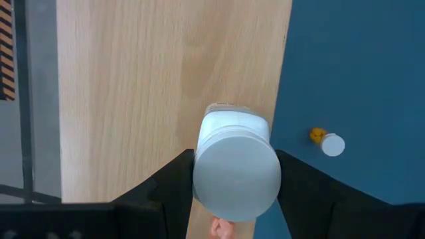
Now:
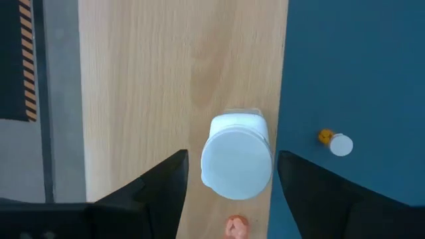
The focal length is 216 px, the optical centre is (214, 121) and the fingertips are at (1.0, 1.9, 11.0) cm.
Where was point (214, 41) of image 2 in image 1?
[210, 26]
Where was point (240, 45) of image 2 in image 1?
[238, 32]
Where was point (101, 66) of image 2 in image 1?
[82, 45]
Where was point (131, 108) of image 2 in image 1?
[114, 94]
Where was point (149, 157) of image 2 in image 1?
[132, 148]
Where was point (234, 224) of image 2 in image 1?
[219, 224]
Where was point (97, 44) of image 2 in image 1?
[77, 19]
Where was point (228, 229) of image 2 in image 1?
[213, 228]
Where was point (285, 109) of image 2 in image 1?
[279, 103]
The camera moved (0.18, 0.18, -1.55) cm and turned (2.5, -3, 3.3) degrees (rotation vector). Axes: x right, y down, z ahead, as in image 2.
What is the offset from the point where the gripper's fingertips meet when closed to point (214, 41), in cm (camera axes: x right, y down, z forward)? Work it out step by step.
Same point in image 1: (210, 26)
Lens distortion: small
With the camera's turn undone = (210, 26) rotated by (-2.5, 3, -3.3) degrees = (216, 37)
Parallax in y = 37 - 41 = -4 px, too small to triangulate
Depth ≈ 18.9 cm
Right of the camera = (x - centre x) · depth / focal length = (214 - 214) · 18.9 / 216 = 0.0 cm
Down from the camera = (y - centre y) · depth / focal length = (41 - 121) · 18.9 / 216 = -7.0 cm
Offset = (right, down, depth) - fingertips = (0.0, -7.0, 18.9) - (1.0, 1.9, 11.0) = (-1.0, -8.9, 7.9) cm
Is that point where the fingertips would close? no
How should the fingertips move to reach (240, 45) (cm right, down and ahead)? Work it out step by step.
Same point in image 1: (238, 32)
Lens distortion: small
With the camera's turn undone = (238, 32) rotated by (-2.5, 3, -3.3) degrees = (244, 41)
Parallax in x = 244 - 240 = 4 px, too small to triangulate
Depth ≈ 18.6 cm
Right of the camera = (x - centre x) · depth / focal length = (240 - 214) · 18.6 / 216 = 2.2 cm
Down from the camera = (y - centre y) · depth / focal length = (45 - 121) · 18.6 / 216 = -6.5 cm
Offset = (right, down, depth) - fingertips = (2.2, -6.5, 18.6) - (1.0, 1.9, 11.0) = (1.2, -8.4, 7.6) cm
Is that point where the fingertips would close? no
